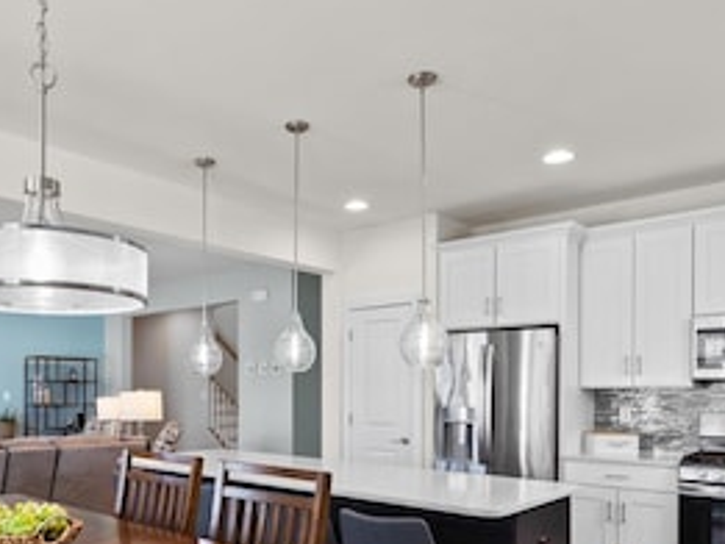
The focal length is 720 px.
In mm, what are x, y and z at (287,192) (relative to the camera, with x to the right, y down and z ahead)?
(-532, -469, 4935)

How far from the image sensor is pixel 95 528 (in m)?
2.13

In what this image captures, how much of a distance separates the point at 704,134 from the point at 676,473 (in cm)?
186

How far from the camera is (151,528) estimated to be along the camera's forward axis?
2171 mm

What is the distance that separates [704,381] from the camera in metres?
4.64

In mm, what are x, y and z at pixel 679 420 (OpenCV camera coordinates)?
(2017, 1024, 4923)

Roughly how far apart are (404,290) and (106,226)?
233cm

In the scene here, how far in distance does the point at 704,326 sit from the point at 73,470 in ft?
13.4

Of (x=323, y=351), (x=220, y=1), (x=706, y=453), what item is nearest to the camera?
(x=220, y=1)

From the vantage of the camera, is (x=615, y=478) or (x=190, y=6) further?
(x=615, y=478)

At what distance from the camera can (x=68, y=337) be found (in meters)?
9.25

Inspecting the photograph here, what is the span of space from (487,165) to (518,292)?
41.9 inches

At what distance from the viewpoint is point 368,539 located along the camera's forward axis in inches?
97.9

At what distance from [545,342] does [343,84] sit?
2461 mm

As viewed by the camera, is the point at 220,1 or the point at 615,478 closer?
the point at 220,1

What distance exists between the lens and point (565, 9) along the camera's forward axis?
2.84 meters

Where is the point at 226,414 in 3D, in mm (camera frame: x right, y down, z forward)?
(-1825, 1928, 9202)

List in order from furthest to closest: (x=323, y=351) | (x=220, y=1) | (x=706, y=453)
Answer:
(x=323, y=351), (x=706, y=453), (x=220, y=1)

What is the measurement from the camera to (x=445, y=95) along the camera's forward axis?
3.51 meters

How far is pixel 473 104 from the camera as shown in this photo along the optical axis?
3.63m

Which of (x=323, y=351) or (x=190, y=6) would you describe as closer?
(x=190, y=6)

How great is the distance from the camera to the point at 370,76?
10.8 feet

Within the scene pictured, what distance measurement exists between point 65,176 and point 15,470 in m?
1.88
